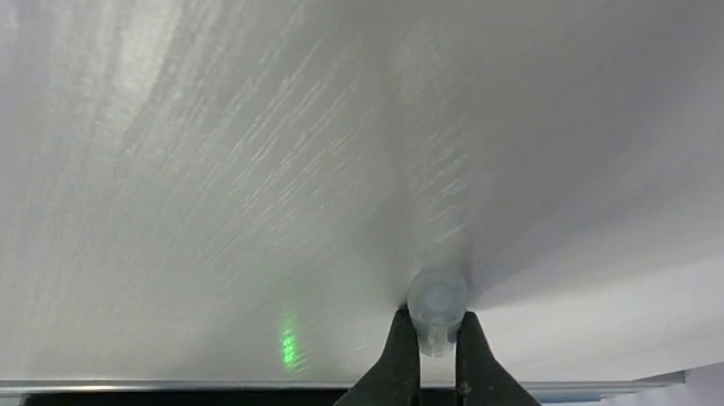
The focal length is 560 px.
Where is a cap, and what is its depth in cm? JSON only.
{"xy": [436, 297], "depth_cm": 12.9}
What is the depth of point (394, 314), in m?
0.154
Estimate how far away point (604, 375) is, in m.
0.361
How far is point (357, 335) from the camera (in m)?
0.173
